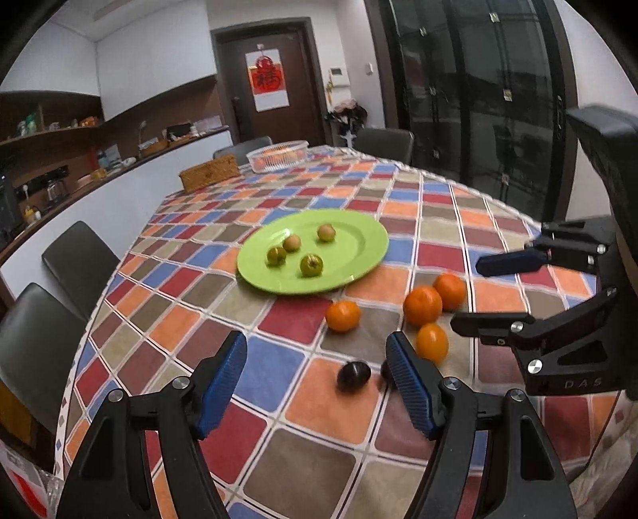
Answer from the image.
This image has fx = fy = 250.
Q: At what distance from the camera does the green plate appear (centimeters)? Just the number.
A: 36.1
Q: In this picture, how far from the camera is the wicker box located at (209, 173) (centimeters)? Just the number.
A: 89.2
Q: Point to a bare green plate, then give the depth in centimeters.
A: Not in this picture
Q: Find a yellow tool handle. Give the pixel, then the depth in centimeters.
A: Can't see any yellow tool handle
